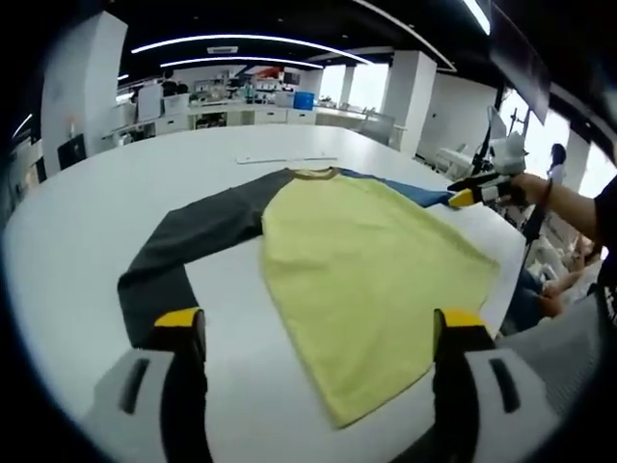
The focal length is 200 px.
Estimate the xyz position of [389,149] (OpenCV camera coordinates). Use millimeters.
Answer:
(348, -366, 885)

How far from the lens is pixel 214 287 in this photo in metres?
0.18

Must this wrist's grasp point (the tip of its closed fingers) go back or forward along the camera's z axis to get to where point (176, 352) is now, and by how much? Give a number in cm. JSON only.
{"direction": "back", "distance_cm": 6.9}

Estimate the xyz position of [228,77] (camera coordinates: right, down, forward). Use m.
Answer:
(-2.776, -4.612, 4.603)

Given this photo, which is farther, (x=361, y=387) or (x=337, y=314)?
(x=337, y=314)

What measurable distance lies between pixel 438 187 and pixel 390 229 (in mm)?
383

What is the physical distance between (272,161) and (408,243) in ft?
1.25

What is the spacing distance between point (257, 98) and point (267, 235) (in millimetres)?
6044

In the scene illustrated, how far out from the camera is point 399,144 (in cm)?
366.8

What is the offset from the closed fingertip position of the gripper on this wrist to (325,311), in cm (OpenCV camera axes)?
(1.0, 3.1, 6.1)

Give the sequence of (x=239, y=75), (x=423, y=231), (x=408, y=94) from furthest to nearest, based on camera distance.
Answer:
(x=239, y=75) > (x=408, y=94) > (x=423, y=231)

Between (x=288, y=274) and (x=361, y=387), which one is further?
(x=288, y=274)

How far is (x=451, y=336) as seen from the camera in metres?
0.07

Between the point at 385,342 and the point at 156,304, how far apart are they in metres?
0.23

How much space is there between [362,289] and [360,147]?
724mm

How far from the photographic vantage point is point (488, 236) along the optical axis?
0.36m

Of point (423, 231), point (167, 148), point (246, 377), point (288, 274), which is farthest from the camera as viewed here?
point (167, 148)

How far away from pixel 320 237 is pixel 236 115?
486.2 centimetres

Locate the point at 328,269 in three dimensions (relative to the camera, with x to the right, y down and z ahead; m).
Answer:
(0.012, 0.050, 0.230)

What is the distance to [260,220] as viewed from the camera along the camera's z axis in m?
0.28

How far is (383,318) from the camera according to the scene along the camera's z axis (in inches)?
7.24

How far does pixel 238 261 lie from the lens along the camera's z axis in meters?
0.22

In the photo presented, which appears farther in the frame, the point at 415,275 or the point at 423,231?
the point at 423,231

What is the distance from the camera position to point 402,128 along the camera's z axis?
323.3cm

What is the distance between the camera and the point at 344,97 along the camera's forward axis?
5.69m

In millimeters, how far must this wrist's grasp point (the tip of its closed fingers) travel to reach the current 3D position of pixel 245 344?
80

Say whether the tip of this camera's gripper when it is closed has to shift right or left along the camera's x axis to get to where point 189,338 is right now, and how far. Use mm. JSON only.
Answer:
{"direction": "left", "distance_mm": 54}
